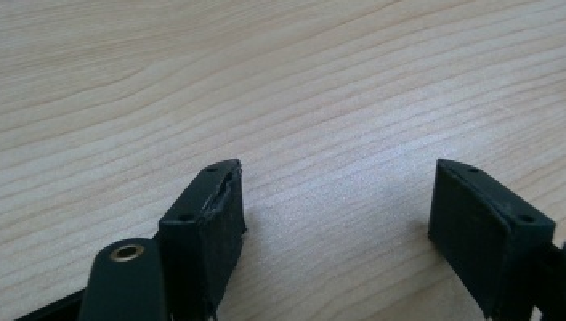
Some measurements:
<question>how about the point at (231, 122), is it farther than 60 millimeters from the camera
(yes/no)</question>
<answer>Yes</answer>
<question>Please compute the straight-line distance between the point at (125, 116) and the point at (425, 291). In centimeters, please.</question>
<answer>11.9 centimeters</answer>
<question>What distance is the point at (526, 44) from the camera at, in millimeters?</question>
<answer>144 millimeters</answer>
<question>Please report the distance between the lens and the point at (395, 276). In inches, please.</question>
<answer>3.9 inches</answer>
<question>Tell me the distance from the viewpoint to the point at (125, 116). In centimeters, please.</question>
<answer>13.4 centimeters</answer>
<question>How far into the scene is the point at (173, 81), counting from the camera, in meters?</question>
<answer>0.143 meters</answer>
